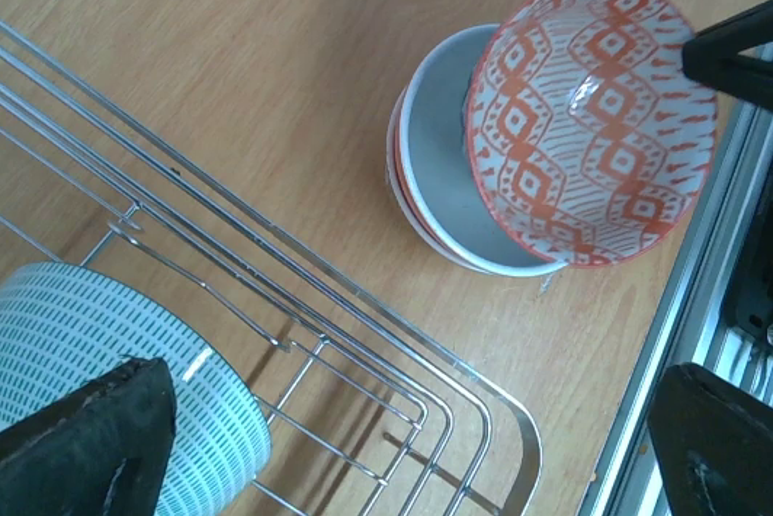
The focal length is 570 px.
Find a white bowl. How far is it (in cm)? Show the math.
Position in the image: (433, 166)
Edge pixels: (434, 50), (497, 274)
Span in pixels = √((497 − 434)² + (274 − 50)²) = 233 px
Real span ≈ 10.3 cm
Distance from the camera = focal length × real span ÷ span in pixels = 570 × 10.3 ÷ 233 = 25.2 cm
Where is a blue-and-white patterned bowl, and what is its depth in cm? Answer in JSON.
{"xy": [58, 326], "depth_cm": 16.3}
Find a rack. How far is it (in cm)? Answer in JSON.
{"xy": [401, 451], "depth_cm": 27.3}
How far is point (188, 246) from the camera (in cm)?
29.0
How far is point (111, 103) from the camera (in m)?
0.273
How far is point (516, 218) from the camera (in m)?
0.254
